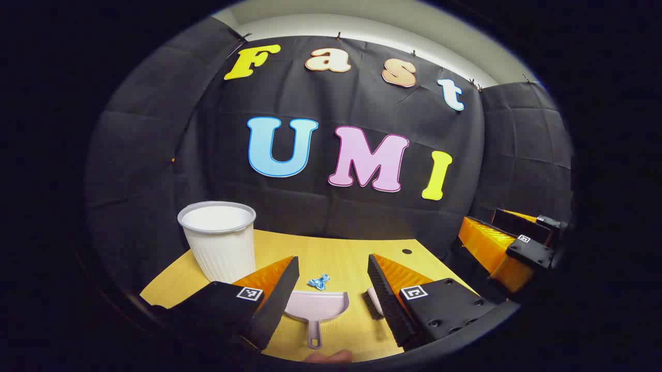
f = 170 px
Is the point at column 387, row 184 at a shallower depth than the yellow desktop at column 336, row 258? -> No.
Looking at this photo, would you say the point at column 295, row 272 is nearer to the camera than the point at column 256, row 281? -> No.
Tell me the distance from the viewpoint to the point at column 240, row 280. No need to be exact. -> 84 mm, roughly.
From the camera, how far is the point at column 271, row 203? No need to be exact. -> It's about 656 mm away.
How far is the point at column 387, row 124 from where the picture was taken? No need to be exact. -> The point at column 387, row 124 sits about 619 mm away.
